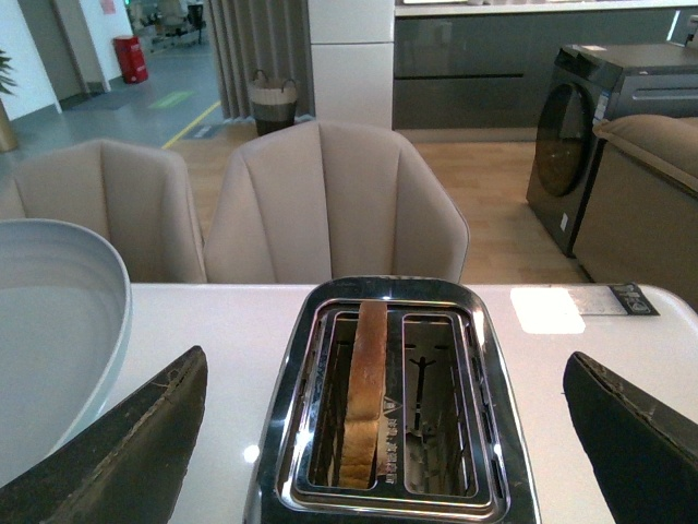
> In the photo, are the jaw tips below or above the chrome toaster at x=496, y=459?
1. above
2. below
1
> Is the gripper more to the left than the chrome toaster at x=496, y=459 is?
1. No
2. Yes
2
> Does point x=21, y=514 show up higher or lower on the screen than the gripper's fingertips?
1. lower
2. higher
1
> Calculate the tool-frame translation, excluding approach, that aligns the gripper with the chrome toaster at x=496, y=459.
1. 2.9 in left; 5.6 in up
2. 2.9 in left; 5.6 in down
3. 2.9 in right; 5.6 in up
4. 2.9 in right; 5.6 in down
4
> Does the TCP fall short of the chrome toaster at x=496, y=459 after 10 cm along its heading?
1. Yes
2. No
2
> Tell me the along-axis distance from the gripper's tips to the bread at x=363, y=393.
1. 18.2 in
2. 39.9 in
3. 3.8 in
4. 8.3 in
3
